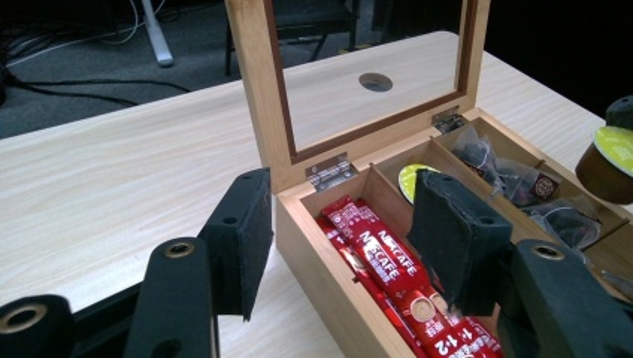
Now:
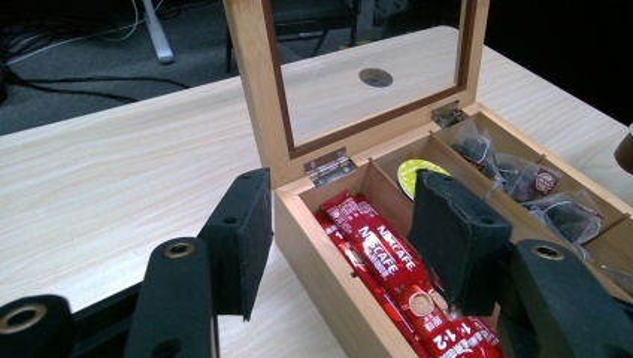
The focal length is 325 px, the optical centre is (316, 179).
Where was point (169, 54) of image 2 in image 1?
[169, 57]
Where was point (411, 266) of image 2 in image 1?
[412, 271]
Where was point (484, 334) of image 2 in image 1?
[485, 340]
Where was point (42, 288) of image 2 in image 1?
[42, 292]
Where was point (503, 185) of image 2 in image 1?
[504, 190]
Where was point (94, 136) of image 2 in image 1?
[95, 140]
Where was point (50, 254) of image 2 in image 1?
[49, 258]
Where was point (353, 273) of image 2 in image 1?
[354, 278]
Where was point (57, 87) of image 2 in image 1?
[56, 89]
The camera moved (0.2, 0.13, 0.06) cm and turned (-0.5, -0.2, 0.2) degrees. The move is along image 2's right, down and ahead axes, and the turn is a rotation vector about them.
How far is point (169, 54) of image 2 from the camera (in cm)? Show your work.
Match in image 1: (169, 57)
Lens distortion: small
Without the rotation = (169, 57) rotated by (0.5, 0.2, -0.2) degrees = (169, 54)
Parallax in x = 169 − 169 = 0 px, too small to triangulate
Depth by eye ≈ 153.2 cm
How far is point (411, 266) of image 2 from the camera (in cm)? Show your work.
Match in image 1: (412, 271)
Lens distortion: small
Without the rotation = (412, 271) rotated by (0.5, 0.2, -0.2) degrees = (413, 268)
Parallax in x = 413 − 411 = 2 px, too small to triangulate
Depth by eye ≈ 22.1 cm
